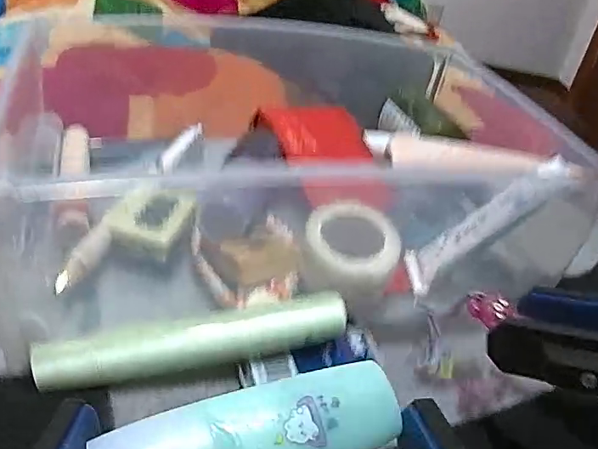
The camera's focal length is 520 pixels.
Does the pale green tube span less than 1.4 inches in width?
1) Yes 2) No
1)
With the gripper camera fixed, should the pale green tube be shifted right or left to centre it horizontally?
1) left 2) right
2)
